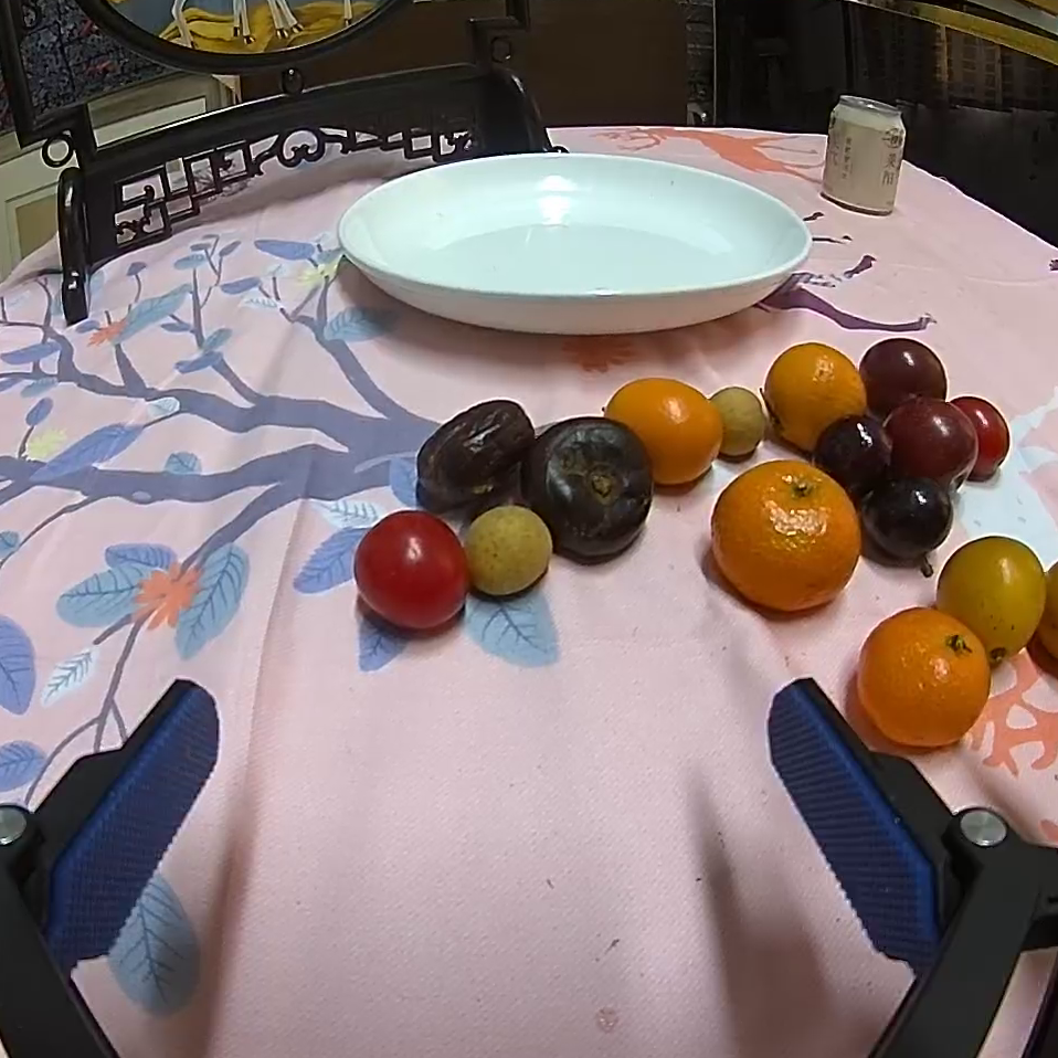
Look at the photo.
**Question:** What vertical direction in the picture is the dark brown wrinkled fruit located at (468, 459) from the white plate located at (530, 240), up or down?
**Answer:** down

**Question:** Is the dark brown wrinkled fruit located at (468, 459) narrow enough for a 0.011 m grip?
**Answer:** no

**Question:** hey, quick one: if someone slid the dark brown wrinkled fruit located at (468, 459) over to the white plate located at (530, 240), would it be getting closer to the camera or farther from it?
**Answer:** farther

